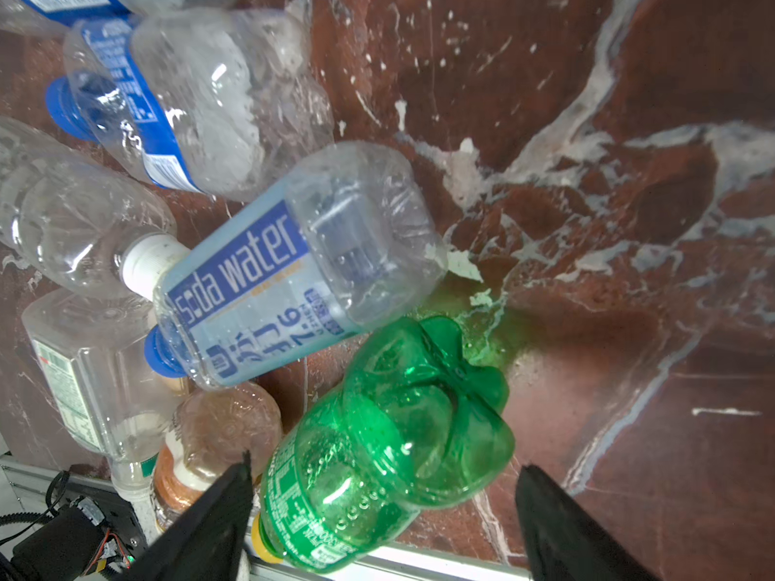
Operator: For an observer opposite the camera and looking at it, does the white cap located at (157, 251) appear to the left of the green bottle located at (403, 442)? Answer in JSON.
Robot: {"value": "no"}
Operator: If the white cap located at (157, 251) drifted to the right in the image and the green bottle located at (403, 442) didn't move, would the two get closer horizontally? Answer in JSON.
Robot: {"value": "yes"}
